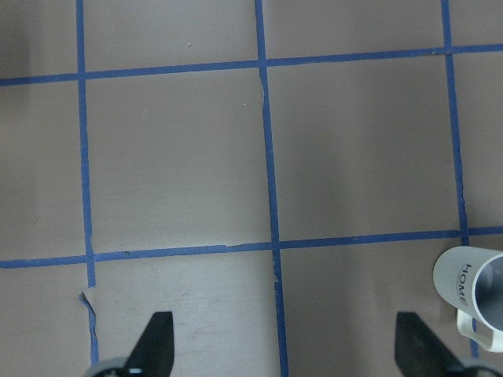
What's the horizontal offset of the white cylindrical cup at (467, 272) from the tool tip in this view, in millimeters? 212 mm to the right
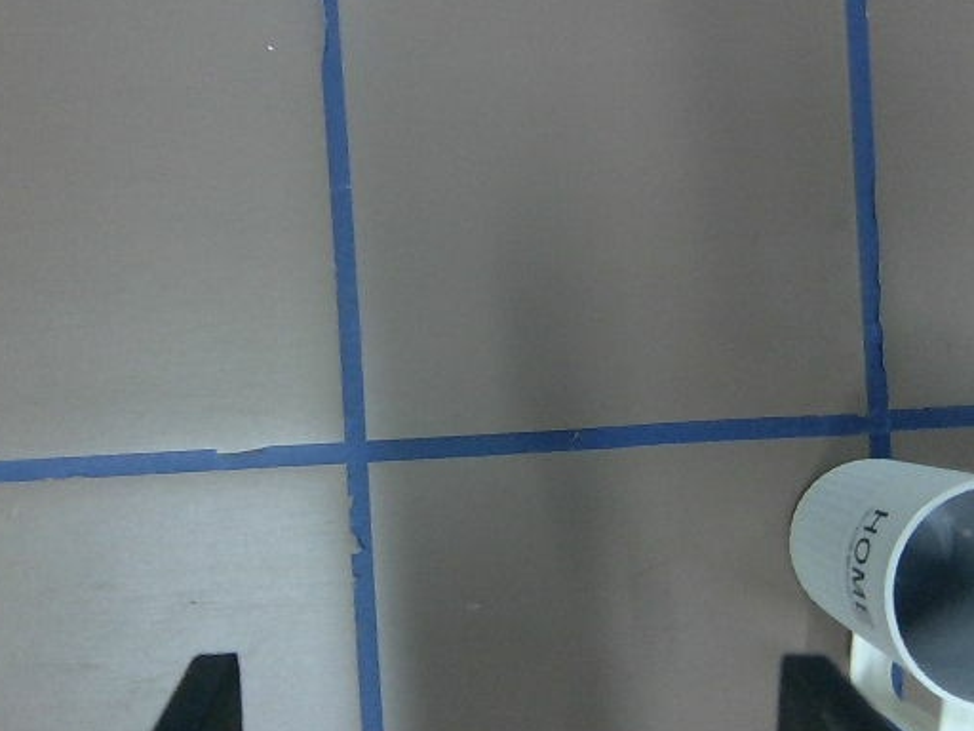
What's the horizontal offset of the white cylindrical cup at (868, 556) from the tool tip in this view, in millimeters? 147 mm to the right
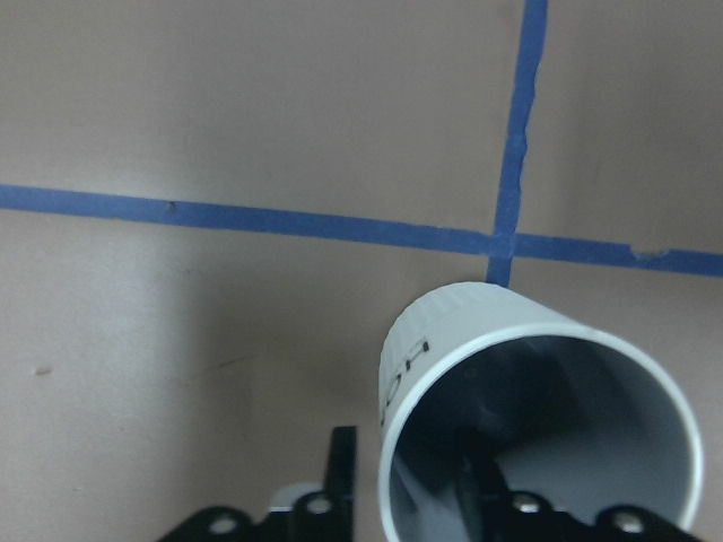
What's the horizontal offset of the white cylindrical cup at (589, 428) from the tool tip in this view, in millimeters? 64 mm to the right
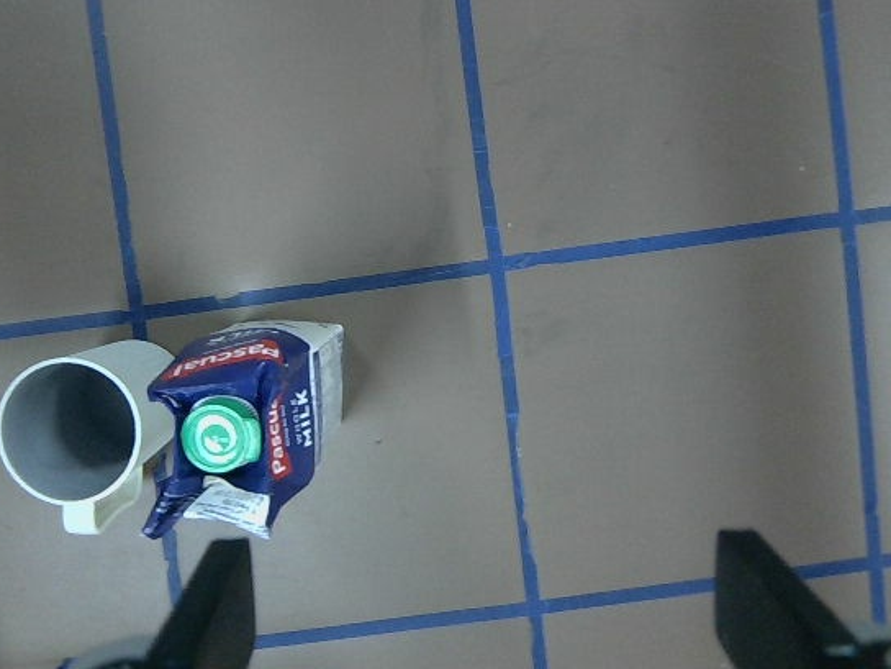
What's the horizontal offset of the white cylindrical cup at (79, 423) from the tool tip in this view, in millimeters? 234 mm to the left
